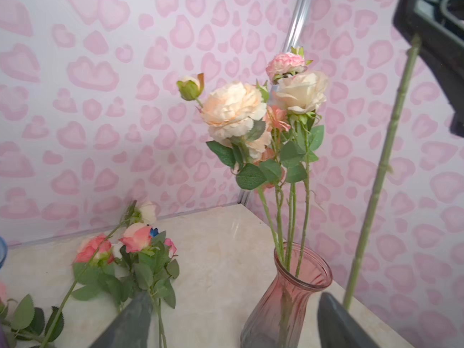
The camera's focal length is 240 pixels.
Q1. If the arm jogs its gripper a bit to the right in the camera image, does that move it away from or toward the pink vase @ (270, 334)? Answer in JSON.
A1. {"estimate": "toward"}

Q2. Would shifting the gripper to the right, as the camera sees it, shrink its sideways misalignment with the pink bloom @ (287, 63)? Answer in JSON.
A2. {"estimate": "yes"}

